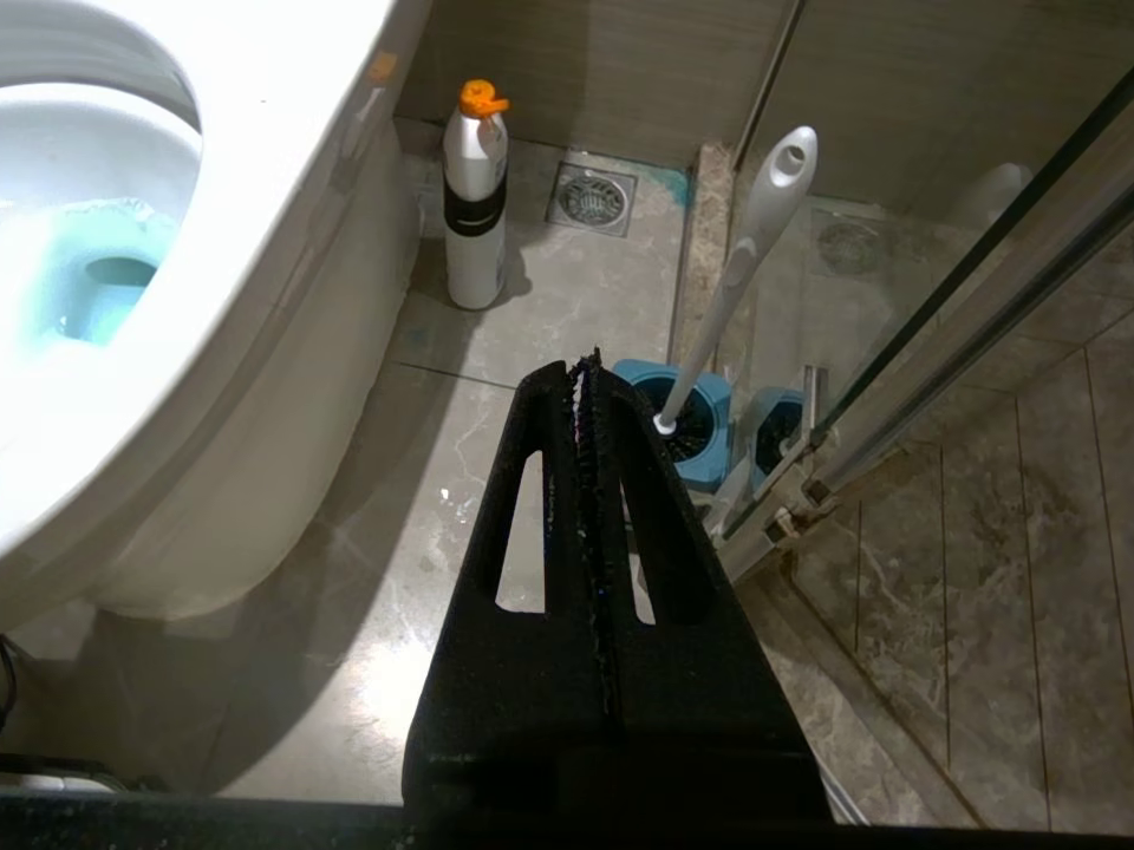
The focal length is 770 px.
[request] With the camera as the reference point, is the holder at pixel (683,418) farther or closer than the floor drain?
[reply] closer
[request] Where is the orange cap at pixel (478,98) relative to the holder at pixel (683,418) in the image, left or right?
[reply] left
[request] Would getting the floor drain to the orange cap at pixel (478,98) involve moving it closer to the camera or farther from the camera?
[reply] closer
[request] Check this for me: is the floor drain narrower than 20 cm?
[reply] yes
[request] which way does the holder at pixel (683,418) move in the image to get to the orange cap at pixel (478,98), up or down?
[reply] up
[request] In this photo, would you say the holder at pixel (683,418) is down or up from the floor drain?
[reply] down
